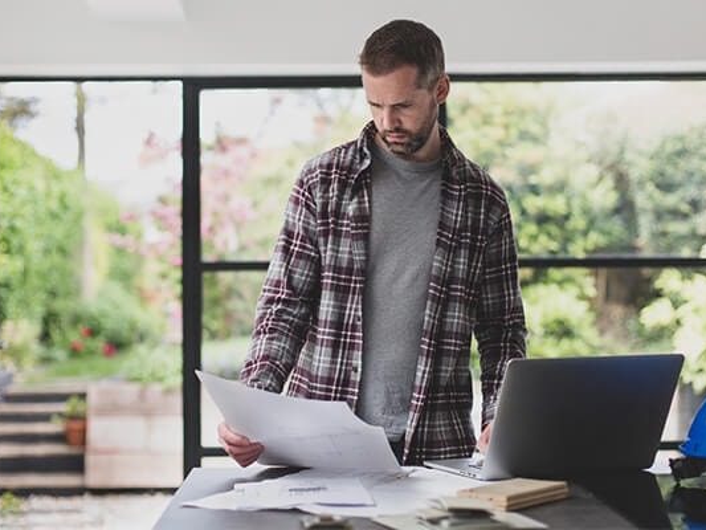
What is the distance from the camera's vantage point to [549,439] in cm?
155

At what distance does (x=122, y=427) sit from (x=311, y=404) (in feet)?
18.8

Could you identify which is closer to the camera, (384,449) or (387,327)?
(384,449)

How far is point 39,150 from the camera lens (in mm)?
7772

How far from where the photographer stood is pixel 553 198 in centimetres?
387

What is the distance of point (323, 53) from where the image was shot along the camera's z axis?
12.0ft

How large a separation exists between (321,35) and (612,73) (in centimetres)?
112

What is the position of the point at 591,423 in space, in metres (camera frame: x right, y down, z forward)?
(0.37, 0.25, 1.57)

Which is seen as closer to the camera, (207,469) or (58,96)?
(207,469)

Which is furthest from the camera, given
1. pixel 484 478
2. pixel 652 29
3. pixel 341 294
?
pixel 652 29

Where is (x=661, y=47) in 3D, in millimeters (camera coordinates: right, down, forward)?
(1124, -794, 3655)

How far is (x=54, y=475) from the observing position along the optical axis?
6.98 meters

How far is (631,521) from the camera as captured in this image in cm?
131

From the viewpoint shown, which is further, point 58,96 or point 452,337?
point 58,96

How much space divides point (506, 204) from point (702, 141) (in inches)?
79.2

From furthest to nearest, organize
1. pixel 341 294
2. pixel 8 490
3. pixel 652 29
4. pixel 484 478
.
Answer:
pixel 8 490 → pixel 652 29 → pixel 341 294 → pixel 484 478

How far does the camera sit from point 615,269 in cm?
387

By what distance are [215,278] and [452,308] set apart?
193 cm

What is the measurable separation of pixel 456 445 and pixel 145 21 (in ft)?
7.31

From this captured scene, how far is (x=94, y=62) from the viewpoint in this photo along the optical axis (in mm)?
3659

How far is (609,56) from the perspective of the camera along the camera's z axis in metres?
3.65

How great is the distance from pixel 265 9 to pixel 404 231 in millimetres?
1824

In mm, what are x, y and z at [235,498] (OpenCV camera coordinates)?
(-169, 335, 1458)
